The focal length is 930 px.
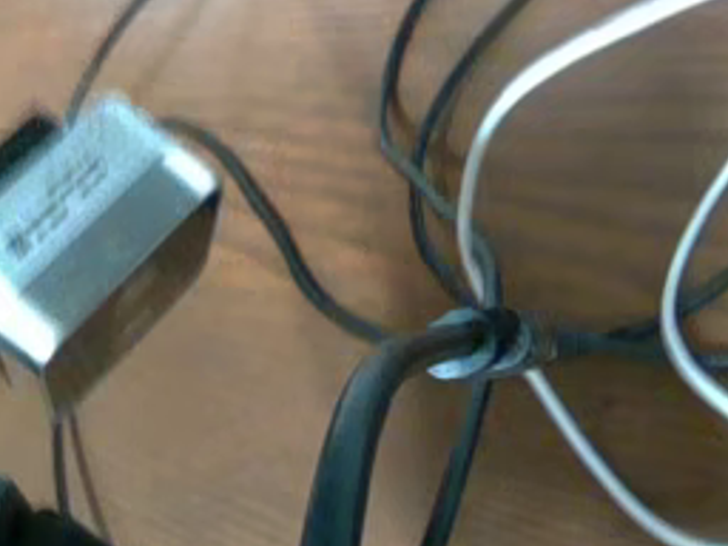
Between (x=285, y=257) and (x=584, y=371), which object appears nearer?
(x=584, y=371)

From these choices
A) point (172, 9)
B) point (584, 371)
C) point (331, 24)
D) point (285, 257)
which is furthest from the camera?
point (172, 9)

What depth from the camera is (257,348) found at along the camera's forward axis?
0.34 meters

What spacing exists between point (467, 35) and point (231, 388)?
151 mm

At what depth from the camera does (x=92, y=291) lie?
0.439ft

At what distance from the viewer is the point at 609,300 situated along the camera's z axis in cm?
26.3

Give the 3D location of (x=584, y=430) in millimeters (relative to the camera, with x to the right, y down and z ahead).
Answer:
(59, 43, 252)

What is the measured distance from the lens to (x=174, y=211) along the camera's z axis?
0.14 metres

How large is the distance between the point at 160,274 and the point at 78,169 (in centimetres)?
2.1

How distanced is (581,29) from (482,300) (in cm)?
9.3

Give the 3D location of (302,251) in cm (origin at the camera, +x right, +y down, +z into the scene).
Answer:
(-2.3, -0.7, 34.2)

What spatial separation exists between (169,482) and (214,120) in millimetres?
161

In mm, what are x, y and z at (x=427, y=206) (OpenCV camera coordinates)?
(21, -22, 315)

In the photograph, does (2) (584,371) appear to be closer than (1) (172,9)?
Yes

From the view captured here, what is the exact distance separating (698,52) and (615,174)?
0.04 meters

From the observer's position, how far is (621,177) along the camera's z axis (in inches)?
10.88

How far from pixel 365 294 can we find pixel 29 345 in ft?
0.63

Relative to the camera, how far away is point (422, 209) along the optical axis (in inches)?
12.44

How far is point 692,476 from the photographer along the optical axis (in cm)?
23.1

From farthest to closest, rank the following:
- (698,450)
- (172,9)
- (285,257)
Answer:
(172,9)
(285,257)
(698,450)

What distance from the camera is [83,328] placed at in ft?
0.44

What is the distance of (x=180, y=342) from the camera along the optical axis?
36.4 cm
